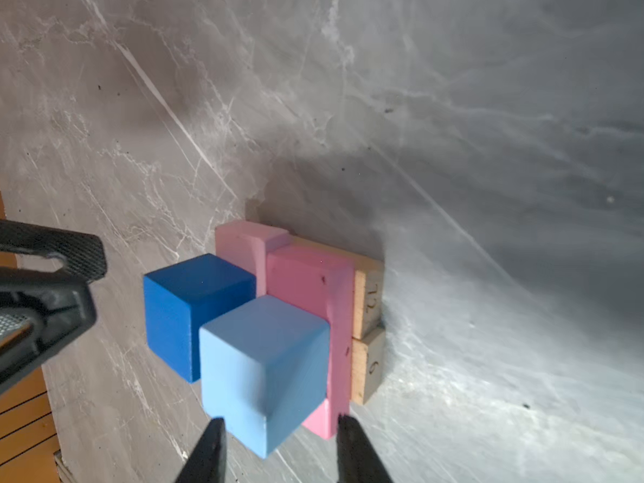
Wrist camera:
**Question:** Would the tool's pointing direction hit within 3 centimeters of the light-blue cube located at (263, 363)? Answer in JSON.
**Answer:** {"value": true}

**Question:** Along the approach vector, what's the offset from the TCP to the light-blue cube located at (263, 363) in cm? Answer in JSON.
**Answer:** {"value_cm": 1.1}

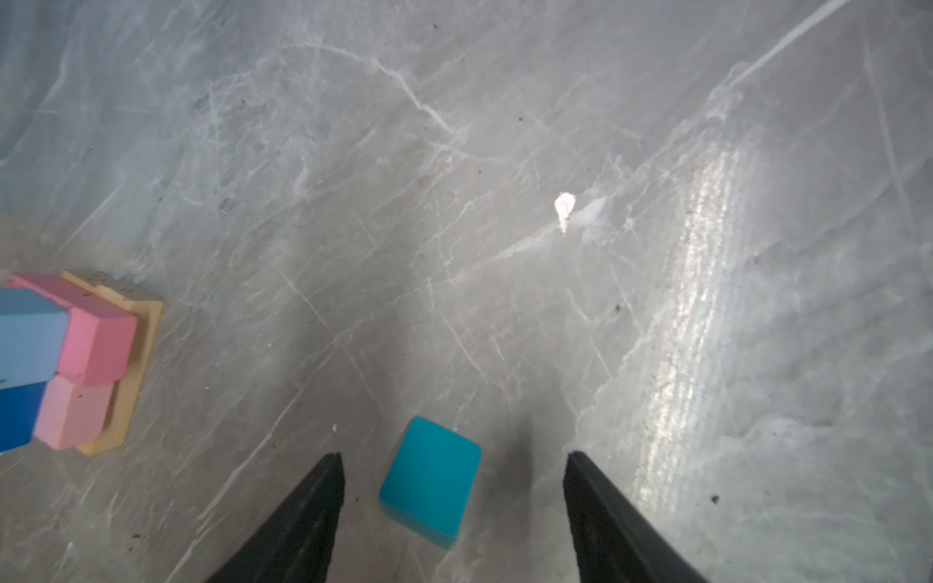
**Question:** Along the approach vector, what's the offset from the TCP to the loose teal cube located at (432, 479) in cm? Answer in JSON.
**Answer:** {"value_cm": 1.5}

